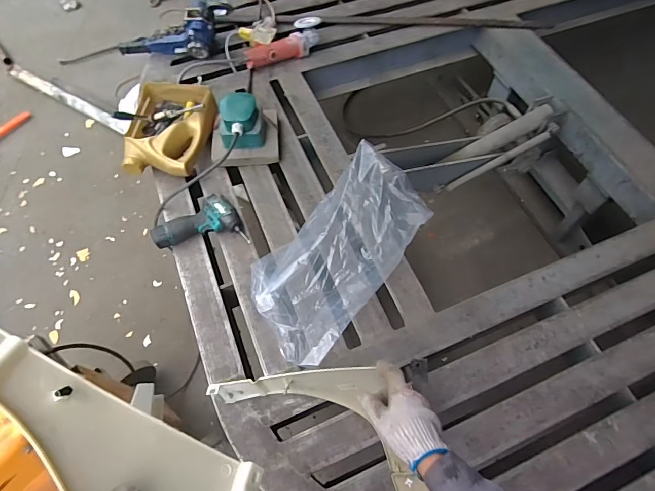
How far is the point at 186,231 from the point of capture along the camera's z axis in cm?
97.0

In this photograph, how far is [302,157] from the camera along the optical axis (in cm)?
114.1

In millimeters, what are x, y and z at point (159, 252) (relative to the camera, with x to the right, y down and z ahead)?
(-676, 29, 1575)

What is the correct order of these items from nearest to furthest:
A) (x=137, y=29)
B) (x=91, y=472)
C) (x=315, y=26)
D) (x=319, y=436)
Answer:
1. (x=91, y=472)
2. (x=319, y=436)
3. (x=315, y=26)
4. (x=137, y=29)

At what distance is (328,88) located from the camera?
144.1 centimetres

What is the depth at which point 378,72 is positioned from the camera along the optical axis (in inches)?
58.69

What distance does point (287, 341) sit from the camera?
84.9cm

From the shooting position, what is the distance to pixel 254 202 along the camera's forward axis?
1059mm

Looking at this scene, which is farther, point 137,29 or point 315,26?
point 137,29

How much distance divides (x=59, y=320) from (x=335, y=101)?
153.9 cm

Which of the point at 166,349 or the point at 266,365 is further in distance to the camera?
the point at 166,349

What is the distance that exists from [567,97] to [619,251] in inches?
21.35

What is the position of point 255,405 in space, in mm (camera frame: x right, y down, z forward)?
(-153, 340, 811)

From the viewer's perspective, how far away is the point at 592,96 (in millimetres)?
1186

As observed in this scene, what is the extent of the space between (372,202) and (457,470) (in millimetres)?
584

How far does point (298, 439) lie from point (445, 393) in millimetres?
323

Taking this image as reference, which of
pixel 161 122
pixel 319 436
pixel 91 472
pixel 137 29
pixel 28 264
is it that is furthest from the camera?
pixel 137 29

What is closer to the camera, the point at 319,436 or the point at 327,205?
the point at 319,436

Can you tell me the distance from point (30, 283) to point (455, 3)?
1.982 metres

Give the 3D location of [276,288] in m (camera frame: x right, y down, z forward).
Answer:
(-0.114, 0.097, 0.854)

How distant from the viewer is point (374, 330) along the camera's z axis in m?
0.889

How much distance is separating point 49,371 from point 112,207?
1513 millimetres

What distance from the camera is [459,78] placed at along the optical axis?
182.1 cm
